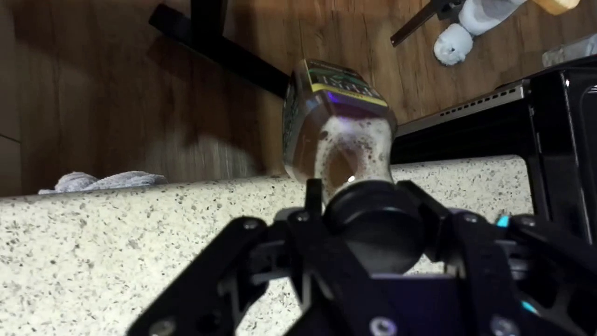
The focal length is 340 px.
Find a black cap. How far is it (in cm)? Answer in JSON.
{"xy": [371, 213], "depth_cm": 12.9}
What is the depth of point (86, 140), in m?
0.984
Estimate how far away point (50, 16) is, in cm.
98.8
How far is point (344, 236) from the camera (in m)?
0.131
